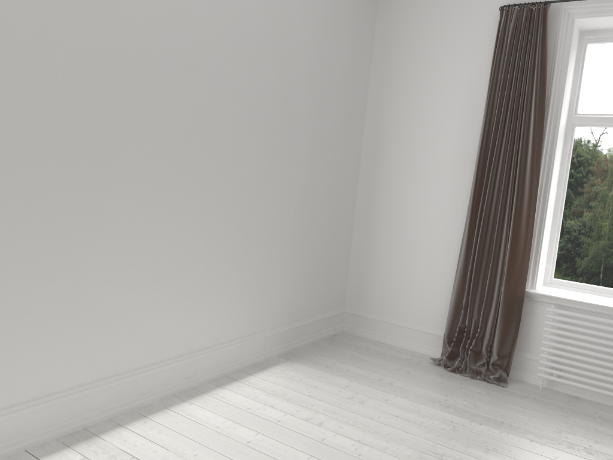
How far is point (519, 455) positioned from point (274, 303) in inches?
72.1

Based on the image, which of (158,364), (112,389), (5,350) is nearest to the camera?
(5,350)

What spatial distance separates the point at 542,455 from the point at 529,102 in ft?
7.64

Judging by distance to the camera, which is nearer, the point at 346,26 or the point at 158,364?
the point at 158,364

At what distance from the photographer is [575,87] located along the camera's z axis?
397 centimetres

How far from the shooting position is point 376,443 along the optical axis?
2.74 metres

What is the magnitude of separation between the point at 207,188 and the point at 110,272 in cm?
77

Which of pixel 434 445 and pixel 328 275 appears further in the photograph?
pixel 328 275

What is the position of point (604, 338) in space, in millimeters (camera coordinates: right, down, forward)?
(2039, 738, 3628)

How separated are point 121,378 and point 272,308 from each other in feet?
4.25

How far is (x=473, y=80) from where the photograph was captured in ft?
13.4

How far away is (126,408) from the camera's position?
2794 millimetres

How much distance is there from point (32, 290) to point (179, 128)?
1.11m

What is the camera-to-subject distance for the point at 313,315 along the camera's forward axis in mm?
4311

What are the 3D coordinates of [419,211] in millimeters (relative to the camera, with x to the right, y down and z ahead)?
(926, -154, 4333)

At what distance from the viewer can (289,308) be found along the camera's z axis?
4002 millimetres

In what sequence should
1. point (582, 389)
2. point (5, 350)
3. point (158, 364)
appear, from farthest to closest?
1. point (582, 389)
2. point (158, 364)
3. point (5, 350)

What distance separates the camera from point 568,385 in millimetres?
3744

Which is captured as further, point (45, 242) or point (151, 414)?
point (151, 414)

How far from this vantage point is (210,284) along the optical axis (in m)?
3.24

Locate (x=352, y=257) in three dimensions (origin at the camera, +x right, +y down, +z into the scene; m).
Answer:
(0.41, 0.24, 4.69)

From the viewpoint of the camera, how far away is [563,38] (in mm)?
3726

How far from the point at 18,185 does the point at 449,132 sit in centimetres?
311
